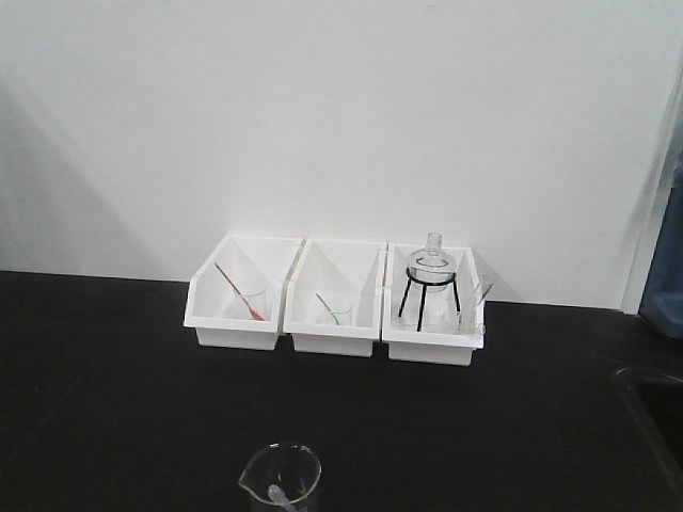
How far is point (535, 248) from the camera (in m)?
0.974
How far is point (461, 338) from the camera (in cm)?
80.6
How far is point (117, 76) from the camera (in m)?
0.940
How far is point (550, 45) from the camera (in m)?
0.835
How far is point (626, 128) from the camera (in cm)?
86.8
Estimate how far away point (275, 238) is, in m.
1.020
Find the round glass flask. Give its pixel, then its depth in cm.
(431, 271), 88.1 cm
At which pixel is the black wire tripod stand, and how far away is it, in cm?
(453, 276), 97.6 cm
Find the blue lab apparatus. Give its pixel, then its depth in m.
(662, 304), 0.924 m
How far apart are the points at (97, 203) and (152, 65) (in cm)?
30.4
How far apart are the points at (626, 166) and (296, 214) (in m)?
0.587
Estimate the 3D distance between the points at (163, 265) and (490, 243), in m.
0.654
